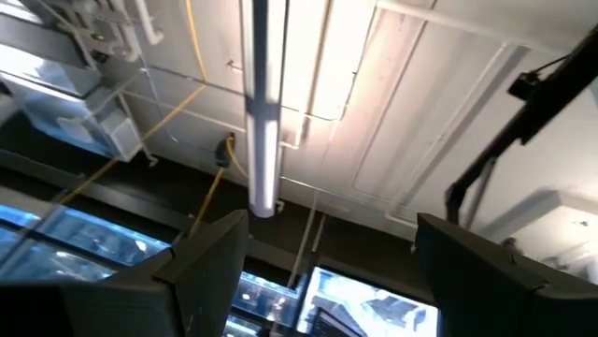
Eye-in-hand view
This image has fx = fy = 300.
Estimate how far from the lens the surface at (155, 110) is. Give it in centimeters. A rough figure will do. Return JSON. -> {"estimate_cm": 316}
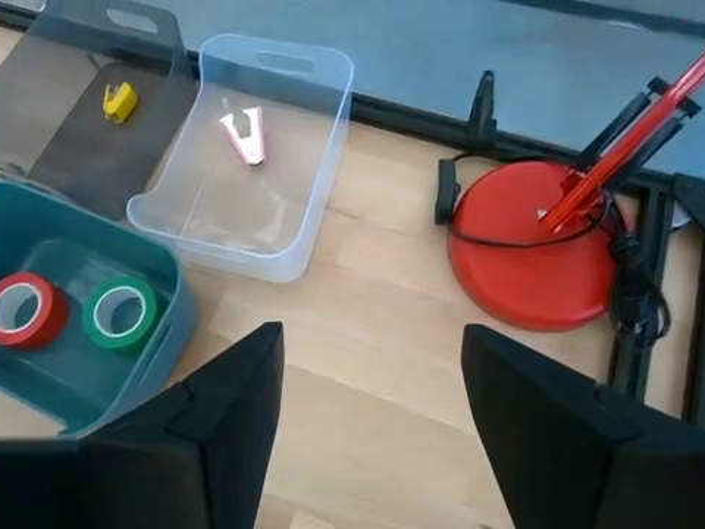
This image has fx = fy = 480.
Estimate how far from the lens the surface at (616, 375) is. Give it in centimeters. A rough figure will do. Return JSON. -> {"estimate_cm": 36}
